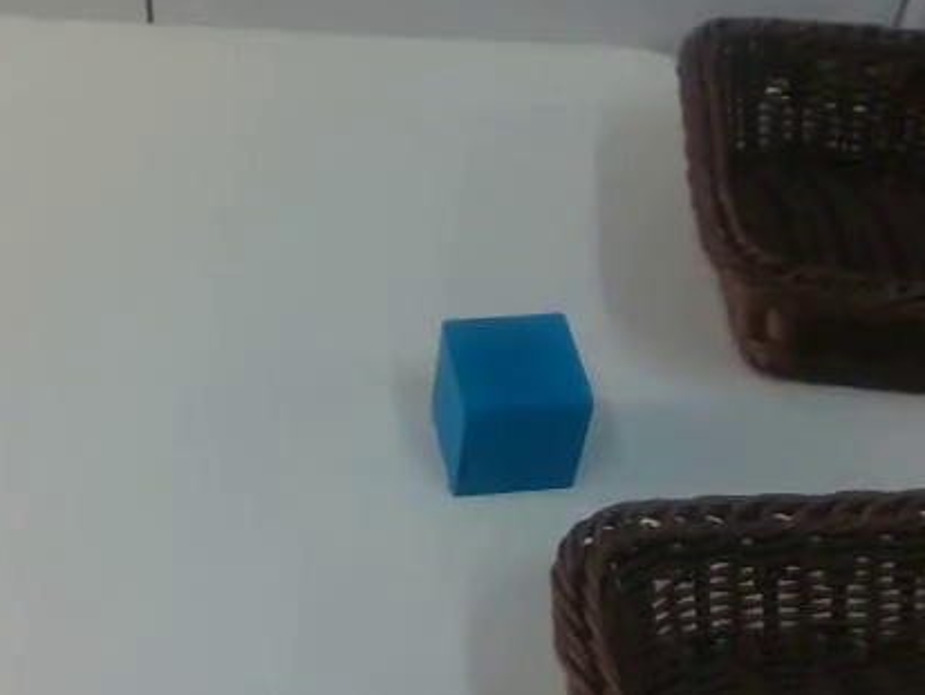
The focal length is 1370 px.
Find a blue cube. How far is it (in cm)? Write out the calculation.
Position in the image: (509, 400)
Edges: (507, 318), (518, 492)
Apparent size = √((518 - 507)² + (492 - 318)²) = 174 px
Physical size ≈ 6.7 cm
Depth = focal length × physical size / apparent size = 1370 × 6.7 / 174 = 52.8 cm
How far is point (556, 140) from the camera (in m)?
0.692
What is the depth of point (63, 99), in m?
0.693
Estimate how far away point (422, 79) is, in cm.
72.1
